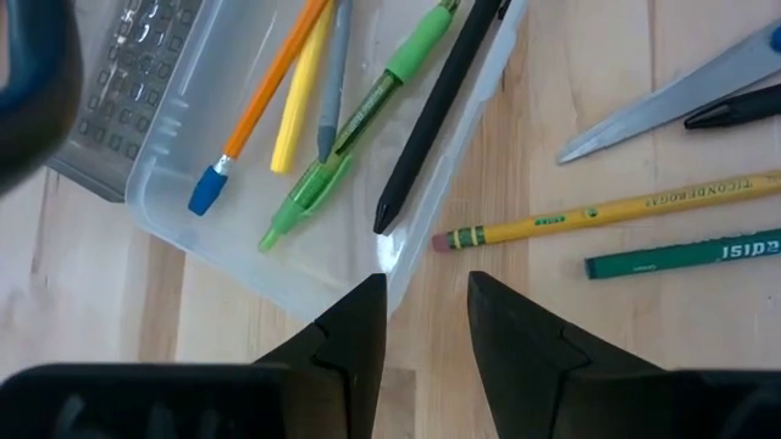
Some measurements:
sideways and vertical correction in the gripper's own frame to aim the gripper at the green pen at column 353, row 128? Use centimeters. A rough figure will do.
left by 3; up by 4
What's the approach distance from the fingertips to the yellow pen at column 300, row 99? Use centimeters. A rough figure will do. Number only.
9
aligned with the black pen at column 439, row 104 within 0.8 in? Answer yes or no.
no
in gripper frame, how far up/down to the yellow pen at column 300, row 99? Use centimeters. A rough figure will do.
up by 5
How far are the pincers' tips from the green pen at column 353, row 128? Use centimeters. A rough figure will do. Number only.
9
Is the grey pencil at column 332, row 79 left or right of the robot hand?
left
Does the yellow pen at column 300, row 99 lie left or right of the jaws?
left
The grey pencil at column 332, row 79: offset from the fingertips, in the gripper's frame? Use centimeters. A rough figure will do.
left by 4; up by 6; forward by 9
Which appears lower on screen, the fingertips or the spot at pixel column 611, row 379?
the spot at pixel column 611, row 379
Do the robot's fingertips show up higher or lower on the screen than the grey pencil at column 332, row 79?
lower
